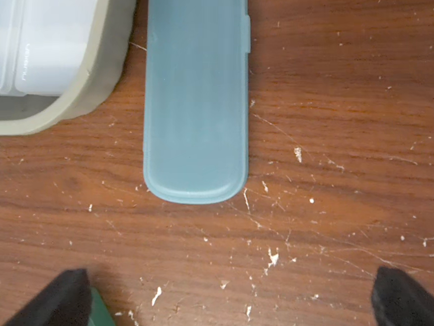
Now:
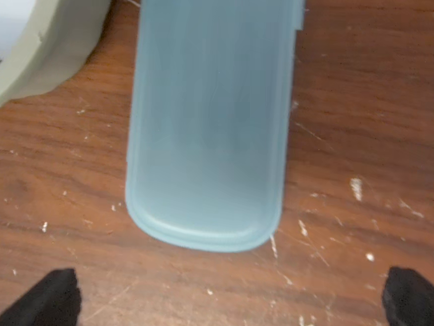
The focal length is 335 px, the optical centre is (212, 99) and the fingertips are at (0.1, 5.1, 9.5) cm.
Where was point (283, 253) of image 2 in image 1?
[253, 205]
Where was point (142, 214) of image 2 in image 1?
[155, 185]
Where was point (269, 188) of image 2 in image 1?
[237, 159]
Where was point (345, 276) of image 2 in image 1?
[296, 216]
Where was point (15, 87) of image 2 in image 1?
[71, 107]
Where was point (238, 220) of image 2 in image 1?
[219, 181]
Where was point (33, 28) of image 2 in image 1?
[83, 68]
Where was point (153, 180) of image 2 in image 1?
[162, 160]
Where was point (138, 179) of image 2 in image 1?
[151, 161]
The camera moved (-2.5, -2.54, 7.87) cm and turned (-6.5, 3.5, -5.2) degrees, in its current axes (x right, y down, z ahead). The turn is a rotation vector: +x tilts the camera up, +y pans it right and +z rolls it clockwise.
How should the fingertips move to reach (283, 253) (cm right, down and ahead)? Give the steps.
Same point in image 1: (253, 205)
Lens distortion: small
With the camera's turn undone = (253, 205) rotated by (6.5, -3.5, 5.2) degrees = (224, 166)
Parallax in y = 166 − 253 = -87 px
Pixels from centre = 166 − 99 = 67 px
Depth = (focal length × move down − pixels from centre × move ahead) / parallax = (335 × (-2.54) − 67 × 7.87) / (-87) = (-850.9 − 527.29) / (-87) = -1378.19 / (-87) = 15.8 cm
Right of the camera ≈ 3.3 cm
Down from the camera ≈ 6.8 cm
From the fingertips = (right, down, depth) − fingertips = (3.3, 6.8, 15.8) − (0.1, 5.1, 9.5) = (3.2, 1.7, 6.3) cm
Would closing now pinch that exact spot? no
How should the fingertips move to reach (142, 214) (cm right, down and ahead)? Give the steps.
Same point in image 1: (155, 185)
Lens distortion: small
With the camera's turn undone = (155, 185) rotated by (6.5, -3.5, 5.2) degrees = (129, 140)
Parallax in y = 140 − 214 = -74 px
Pixels from centre = 140 − 99 = 41 px
Depth = (focal length × move down − pixels from centre × move ahead) / parallax = (335 × (-2.54) − 41 × 7.87) / (-74) = (-850.9 − 322.67) / (-74) = -1173.57 / (-74) = 15.9 cm
Right of the camera ≈ -3.3 cm
Down from the camera ≈ 5.1 cm
From the fingertips = (right, down, depth) − fingertips = (-3.3, 5.1, 15.9) − (0.1, 5.1, 9.5) = (-3.4, 0.0, 6.4) cm
Would closing now pinch that exact spot? no
